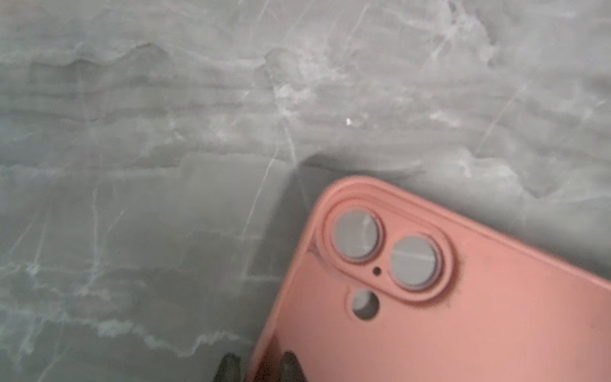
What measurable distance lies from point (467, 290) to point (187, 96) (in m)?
0.103

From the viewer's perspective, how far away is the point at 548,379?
0.103 meters

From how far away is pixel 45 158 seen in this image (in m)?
0.108

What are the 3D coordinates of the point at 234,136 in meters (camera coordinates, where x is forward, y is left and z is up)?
(0.111, 0.024, 0.017)

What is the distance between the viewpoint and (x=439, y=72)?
0.115 m

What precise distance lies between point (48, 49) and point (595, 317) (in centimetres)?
18.9

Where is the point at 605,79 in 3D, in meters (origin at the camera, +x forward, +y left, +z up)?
(0.116, -0.089, 0.032)

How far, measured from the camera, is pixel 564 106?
114 millimetres

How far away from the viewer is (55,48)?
0.370ft

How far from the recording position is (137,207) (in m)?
0.107

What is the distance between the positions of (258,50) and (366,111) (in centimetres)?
4.1

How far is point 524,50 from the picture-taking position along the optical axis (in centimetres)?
11.6

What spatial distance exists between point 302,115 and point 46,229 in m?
0.093

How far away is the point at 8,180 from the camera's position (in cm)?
10.7

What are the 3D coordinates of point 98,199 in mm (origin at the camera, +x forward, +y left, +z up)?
(107, 69, -3)

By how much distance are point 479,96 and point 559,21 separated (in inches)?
1.34

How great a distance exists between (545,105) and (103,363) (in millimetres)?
155

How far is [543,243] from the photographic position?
109 mm
